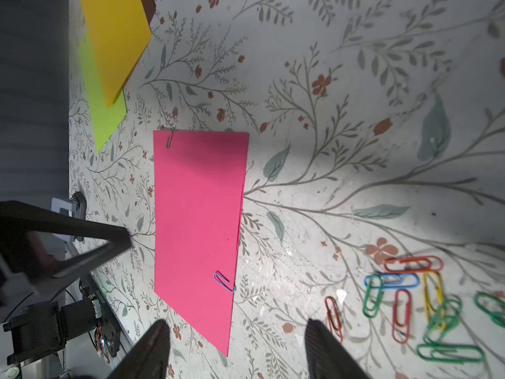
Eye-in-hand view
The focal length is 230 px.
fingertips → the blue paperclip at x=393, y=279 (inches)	3.8
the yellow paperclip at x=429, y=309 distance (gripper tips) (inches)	4.2
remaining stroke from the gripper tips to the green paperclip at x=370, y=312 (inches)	1.5
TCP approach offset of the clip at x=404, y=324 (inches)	1.0
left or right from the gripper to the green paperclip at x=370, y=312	right
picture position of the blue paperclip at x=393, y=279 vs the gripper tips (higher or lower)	higher
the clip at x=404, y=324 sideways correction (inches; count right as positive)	3.7
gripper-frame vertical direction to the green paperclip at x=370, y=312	down
